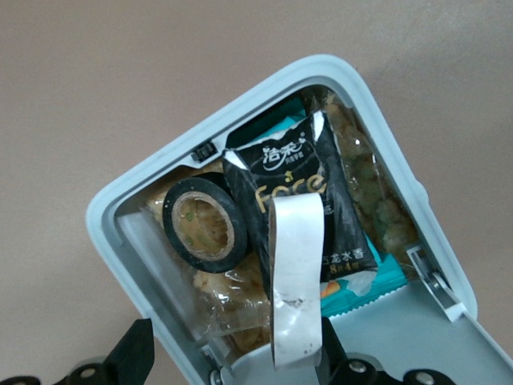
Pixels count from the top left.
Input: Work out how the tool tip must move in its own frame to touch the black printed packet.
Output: 28 mm to the right, 72 mm up and 12 mm back
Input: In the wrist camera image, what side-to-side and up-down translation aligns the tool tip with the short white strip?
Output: 26 mm to the right and 38 mm up
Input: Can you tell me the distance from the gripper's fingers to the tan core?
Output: around 55 mm
